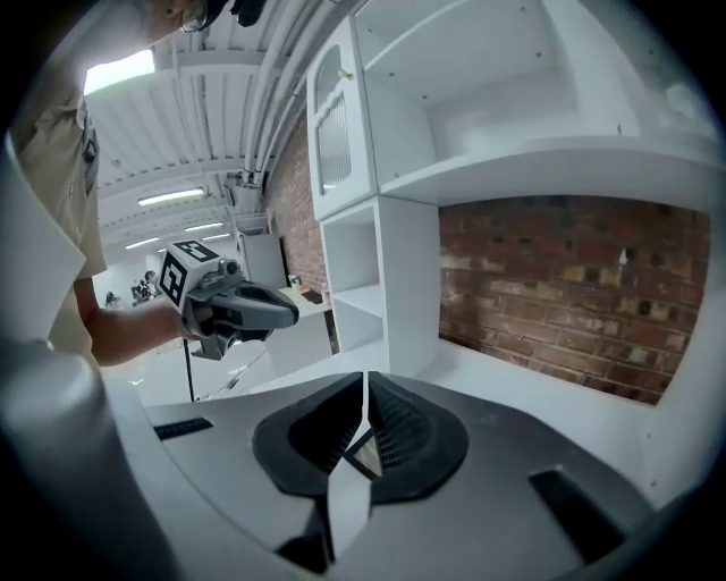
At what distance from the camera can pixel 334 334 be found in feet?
4.457

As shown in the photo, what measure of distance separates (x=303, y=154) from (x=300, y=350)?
1655 mm

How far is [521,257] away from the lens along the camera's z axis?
365mm

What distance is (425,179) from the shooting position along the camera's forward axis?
23.9 centimetres

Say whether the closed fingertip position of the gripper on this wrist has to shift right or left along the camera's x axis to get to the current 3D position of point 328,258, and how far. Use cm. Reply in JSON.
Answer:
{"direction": "left", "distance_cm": 11.6}

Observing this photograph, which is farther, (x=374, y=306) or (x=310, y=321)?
(x=310, y=321)

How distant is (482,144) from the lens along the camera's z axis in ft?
0.994

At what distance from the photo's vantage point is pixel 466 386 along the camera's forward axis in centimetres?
41.9

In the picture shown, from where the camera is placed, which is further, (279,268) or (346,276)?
(279,268)

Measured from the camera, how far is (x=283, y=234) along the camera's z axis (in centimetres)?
224.6

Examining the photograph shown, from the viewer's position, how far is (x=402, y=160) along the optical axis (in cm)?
33.6

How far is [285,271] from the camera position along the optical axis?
2366 millimetres

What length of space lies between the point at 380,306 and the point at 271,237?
93.13 inches

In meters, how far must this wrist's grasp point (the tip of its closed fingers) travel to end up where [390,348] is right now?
0.315

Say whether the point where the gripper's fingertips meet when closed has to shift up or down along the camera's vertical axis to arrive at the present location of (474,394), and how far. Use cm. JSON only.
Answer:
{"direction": "down", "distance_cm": 24.6}

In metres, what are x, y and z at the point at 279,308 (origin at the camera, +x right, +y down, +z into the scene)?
(-0.102, 0.024, 0.191)

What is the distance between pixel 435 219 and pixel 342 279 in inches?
14.17

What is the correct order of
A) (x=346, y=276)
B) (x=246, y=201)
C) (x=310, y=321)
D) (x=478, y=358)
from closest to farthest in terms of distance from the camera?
(x=478, y=358), (x=346, y=276), (x=310, y=321), (x=246, y=201)

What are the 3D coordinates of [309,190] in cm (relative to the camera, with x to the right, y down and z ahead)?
(-47.1, -82.2, 128.8)

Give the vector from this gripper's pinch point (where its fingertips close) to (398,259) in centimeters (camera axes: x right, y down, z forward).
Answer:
(8.1, -11.6, 26.4)

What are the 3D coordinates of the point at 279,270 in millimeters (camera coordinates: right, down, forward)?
(-1229, -246, 2303)

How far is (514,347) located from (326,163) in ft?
2.602

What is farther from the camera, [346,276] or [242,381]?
[242,381]

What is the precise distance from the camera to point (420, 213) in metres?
0.398

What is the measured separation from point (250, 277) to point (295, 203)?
1.195 m

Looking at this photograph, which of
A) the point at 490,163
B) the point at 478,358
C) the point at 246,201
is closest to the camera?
the point at 490,163

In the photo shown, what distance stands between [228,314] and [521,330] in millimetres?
669
